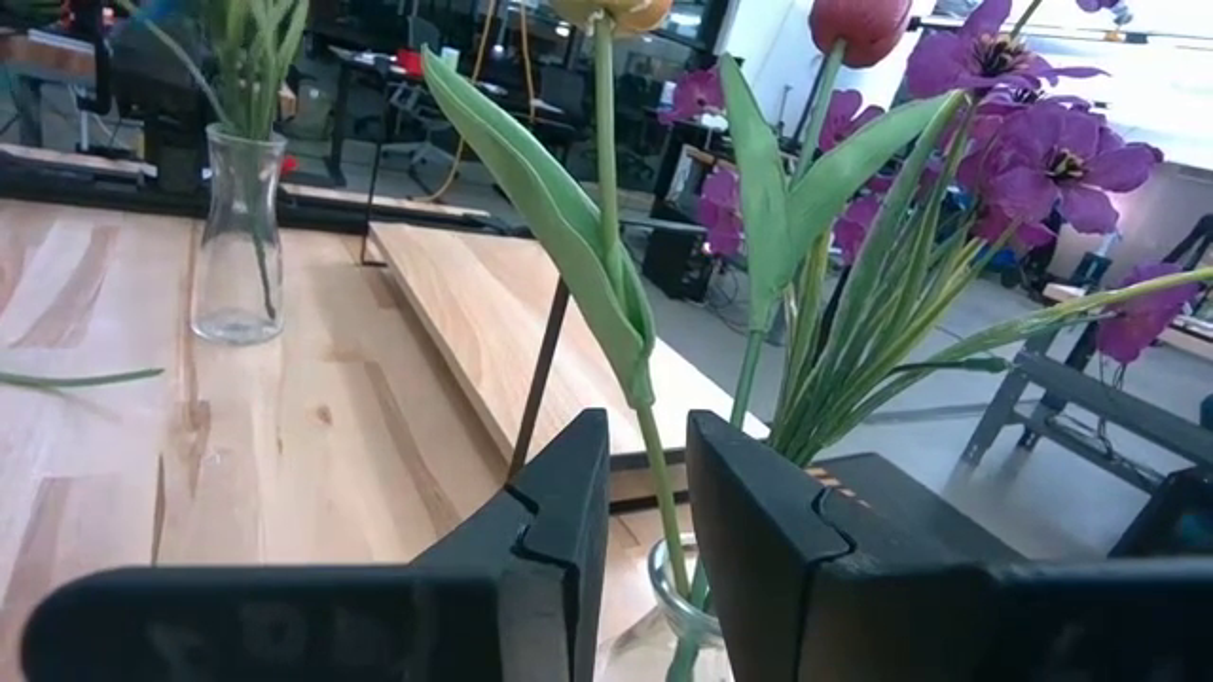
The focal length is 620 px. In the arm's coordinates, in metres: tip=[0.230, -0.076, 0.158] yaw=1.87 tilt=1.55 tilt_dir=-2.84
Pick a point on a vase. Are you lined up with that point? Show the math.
Vase: at (237, 258)
Going straight down, the gripper lands: below the image
Gap right in the image ~ -0.241 m
Gap up in the image ~ 0.305 m
Image right, in the arm's axes = (cos(yaw), sin(yaw)) = (cos(1.87), sin(1.87)) = (-0.295, 0.956)
Image up, in the arm's axes = (-sin(yaw), cos(yaw)) = (-0.956, -0.295)
Move = gap right * image right + gap up * image up = -0.241 * (-0.295, 0.956) + 0.305 * (-0.956, -0.295) = (-0.220, -0.320) m
New position = tip + move = (0.230, -0.076) + (-0.220, -0.320) = (0.010, -0.396) m
Distance to move = sqrt((-0.220)**2 + (-0.320)**2) = 0.388 m
Lined up (within 0.02 m)? 0.388 >= 0.02, so no
